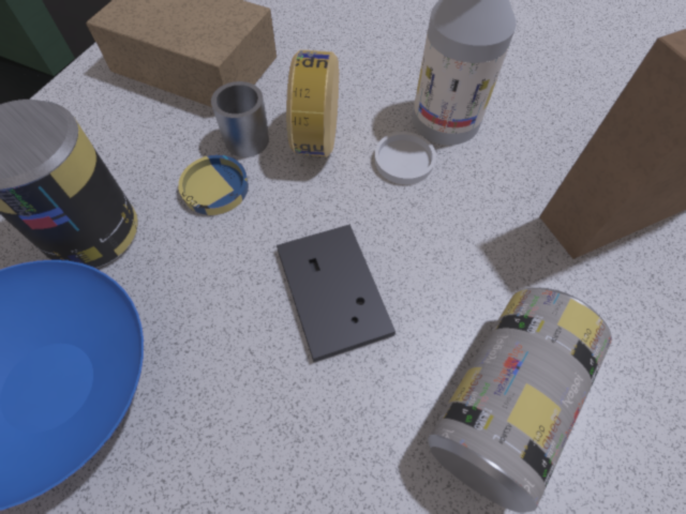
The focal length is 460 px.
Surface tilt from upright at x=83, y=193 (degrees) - 0 degrees
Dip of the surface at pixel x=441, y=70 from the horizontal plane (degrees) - 90 degrees
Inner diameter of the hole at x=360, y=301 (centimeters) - 0.7 centimetres
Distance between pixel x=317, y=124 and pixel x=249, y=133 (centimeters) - 6.9 centimetres
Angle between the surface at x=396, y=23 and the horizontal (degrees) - 0 degrees
